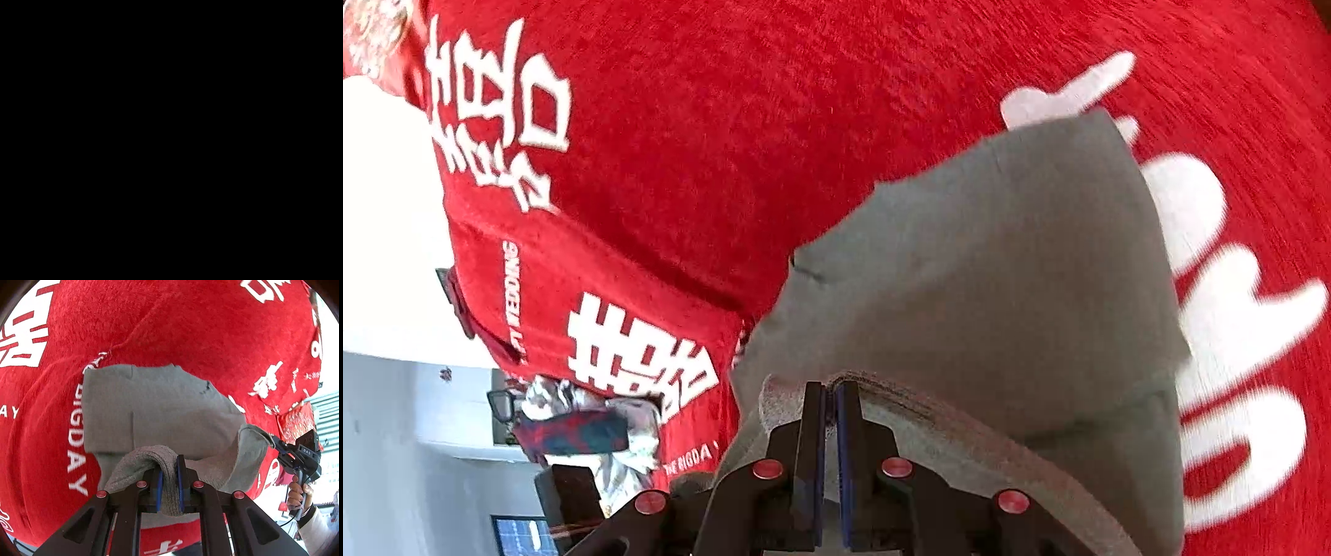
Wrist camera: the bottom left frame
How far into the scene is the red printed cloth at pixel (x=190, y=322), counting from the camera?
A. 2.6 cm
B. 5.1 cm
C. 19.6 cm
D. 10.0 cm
C
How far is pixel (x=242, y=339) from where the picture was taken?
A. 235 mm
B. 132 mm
A
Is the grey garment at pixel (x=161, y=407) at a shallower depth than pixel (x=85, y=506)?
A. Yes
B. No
B
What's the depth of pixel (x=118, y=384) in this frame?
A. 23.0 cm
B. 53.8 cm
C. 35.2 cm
A
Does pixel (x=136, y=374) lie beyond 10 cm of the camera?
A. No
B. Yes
B
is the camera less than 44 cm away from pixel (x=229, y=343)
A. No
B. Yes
B
